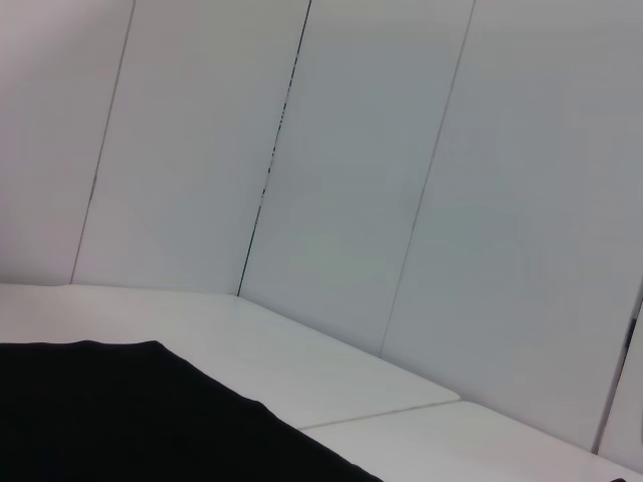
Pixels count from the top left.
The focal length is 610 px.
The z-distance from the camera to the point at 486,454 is 758 mm.
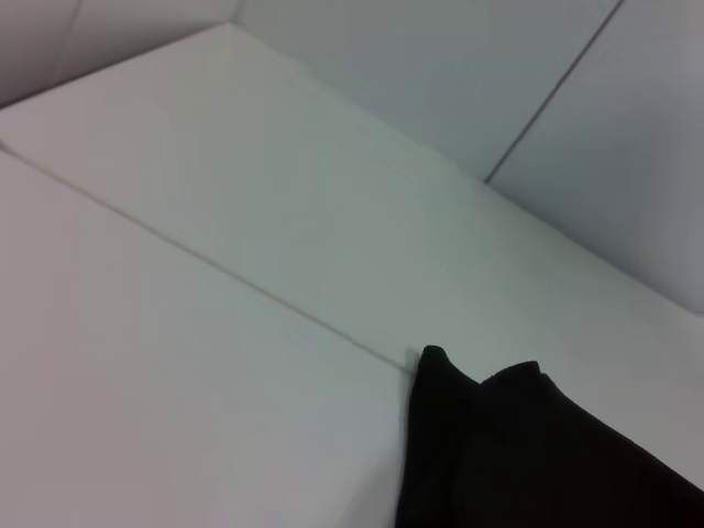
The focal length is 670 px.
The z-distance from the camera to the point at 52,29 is 474 mm.
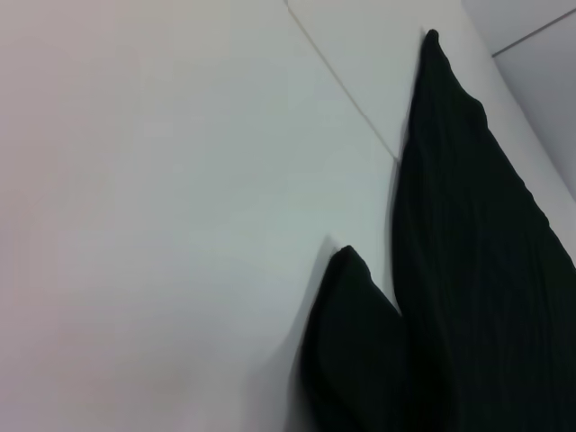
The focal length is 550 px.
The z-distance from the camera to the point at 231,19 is 298 mm.
